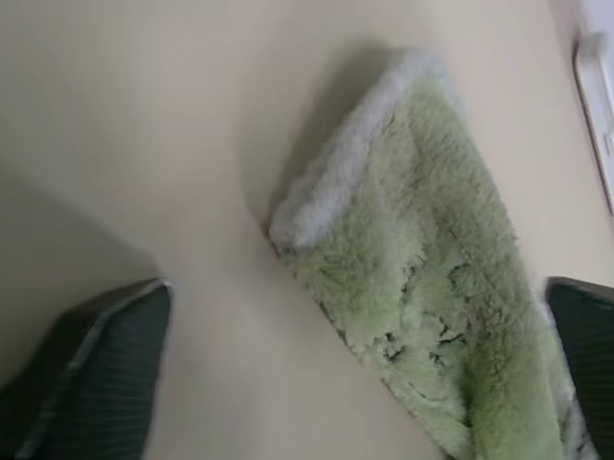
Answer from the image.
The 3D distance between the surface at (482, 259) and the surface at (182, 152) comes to 9 cm.
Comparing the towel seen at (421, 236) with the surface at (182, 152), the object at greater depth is the towel seen at (421, 236).
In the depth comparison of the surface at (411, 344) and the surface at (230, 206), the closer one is the surface at (230, 206).
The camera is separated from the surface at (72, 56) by 9 cm.
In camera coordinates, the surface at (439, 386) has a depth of 15 cm.
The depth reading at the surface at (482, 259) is 15 cm.
